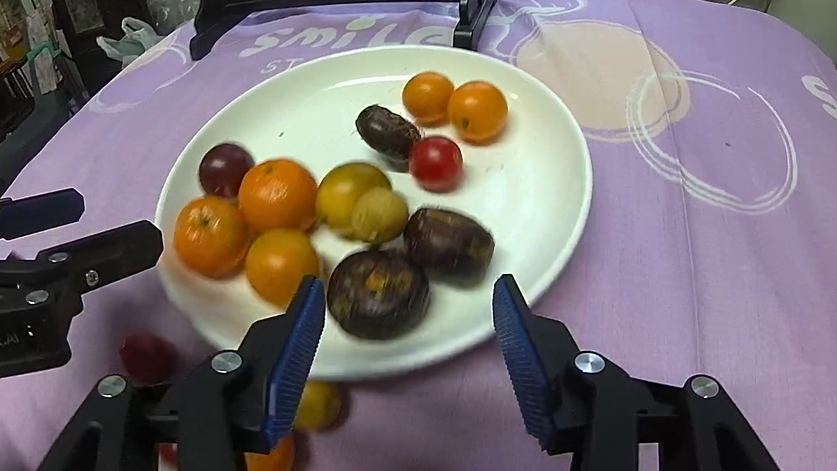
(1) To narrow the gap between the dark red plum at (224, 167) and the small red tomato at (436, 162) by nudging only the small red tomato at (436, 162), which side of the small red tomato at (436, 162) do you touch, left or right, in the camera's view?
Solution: right
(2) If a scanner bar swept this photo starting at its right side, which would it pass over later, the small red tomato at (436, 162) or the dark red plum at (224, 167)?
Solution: the dark red plum
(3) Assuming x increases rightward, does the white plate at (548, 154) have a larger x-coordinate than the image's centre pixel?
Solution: yes
